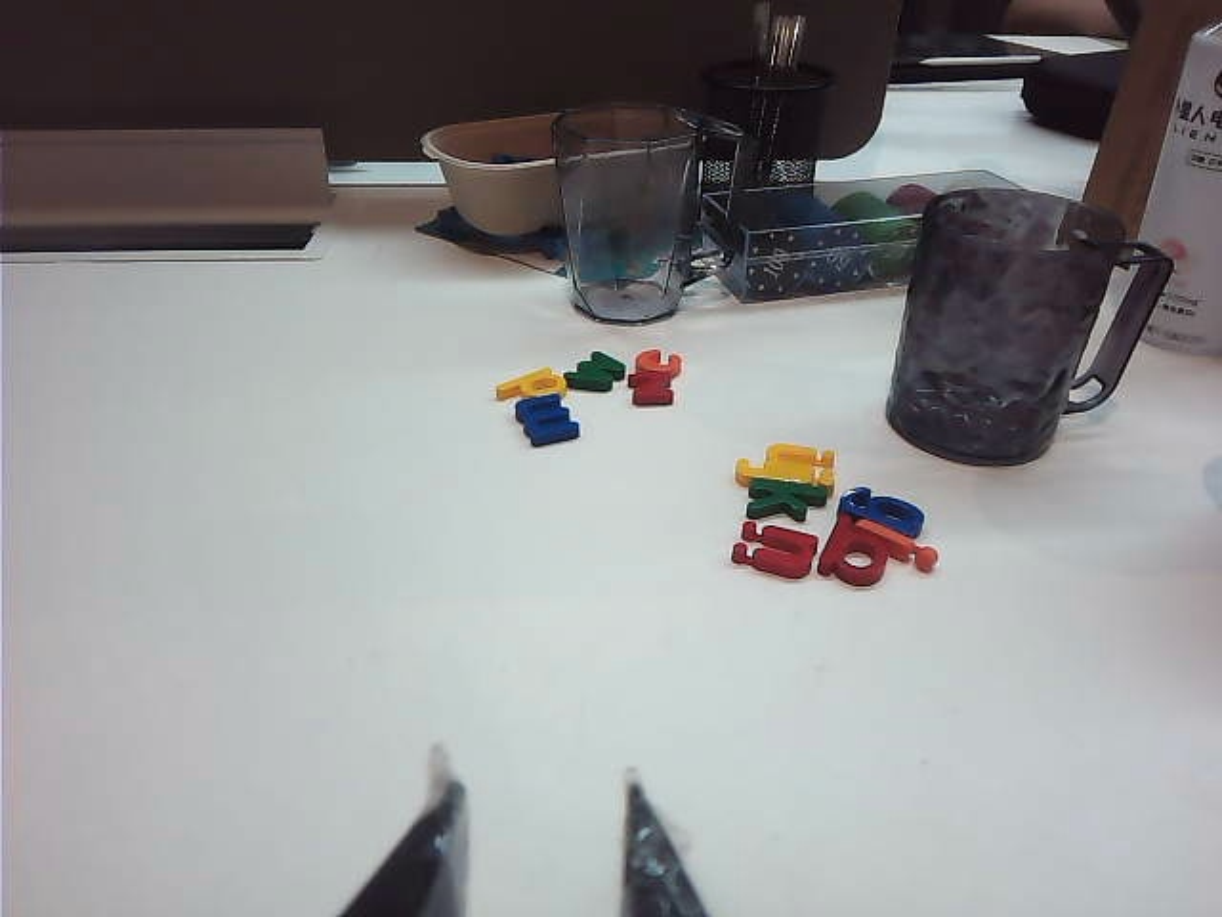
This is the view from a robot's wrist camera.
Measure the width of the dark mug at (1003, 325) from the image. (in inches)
4.1 in
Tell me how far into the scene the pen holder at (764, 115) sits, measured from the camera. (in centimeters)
57.8 cm
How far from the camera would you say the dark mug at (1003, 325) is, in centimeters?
34.4 cm
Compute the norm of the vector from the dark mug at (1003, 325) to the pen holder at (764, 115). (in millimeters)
297 mm
